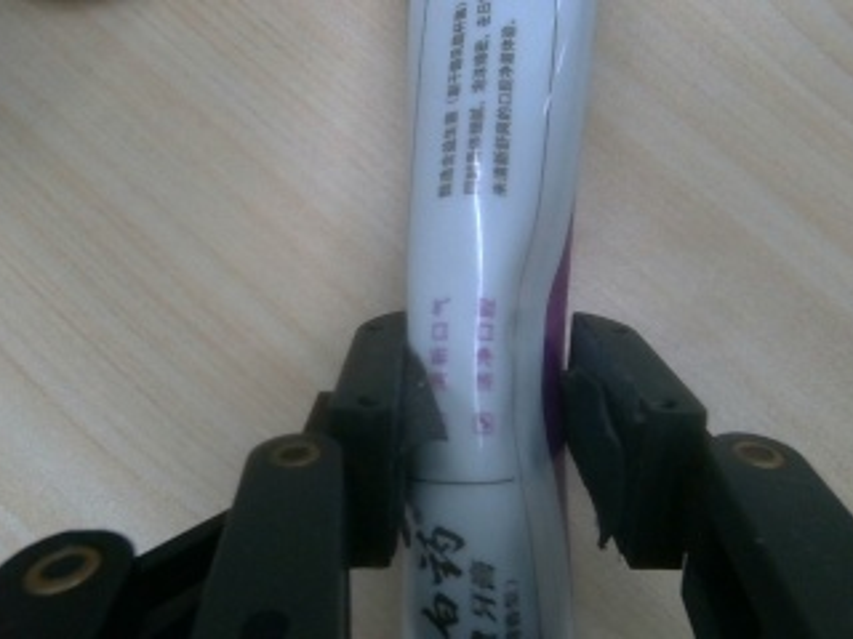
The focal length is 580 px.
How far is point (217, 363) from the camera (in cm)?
11.7
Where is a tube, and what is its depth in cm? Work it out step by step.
Position in the image: (497, 49)
Endpoints: (409, 318), (563, 319)
Size in the image = sqrt((563 - 409)**2 + (319 - 318)**2) = 154 px
Actual size ~ 2.4 cm
Distance from the camera = focal length * actual size / size in the image = 580 * 2.4 / 154 = 9.0 cm
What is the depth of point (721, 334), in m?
0.121
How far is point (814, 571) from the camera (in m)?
0.050
